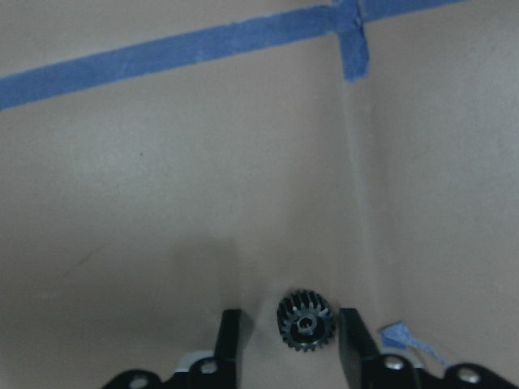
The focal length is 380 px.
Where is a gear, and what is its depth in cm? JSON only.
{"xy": [305, 316], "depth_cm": 14.6}
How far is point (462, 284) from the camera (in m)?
0.158
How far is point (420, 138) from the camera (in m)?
0.141
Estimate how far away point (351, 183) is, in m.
0.143
